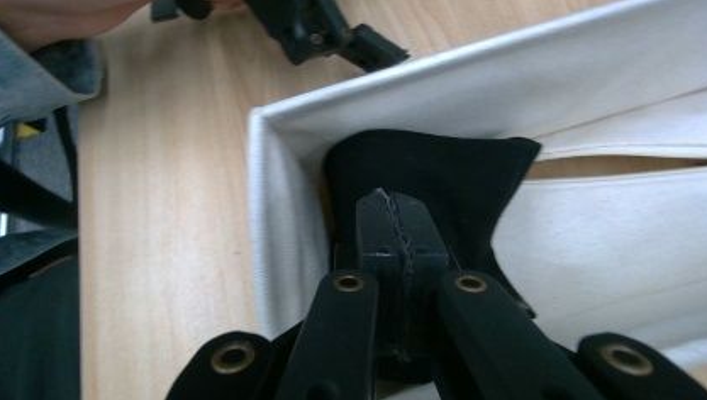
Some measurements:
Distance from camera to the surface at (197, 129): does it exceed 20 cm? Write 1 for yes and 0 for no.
1
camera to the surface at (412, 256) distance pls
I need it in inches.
3.1 in or so.
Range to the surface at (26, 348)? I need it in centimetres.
Roughly 26.9 cm from the viewpoint.
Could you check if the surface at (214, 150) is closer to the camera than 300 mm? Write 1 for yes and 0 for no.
1
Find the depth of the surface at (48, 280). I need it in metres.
Depth: 0.307 m.
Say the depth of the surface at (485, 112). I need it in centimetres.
Roughly 14.8 cm.
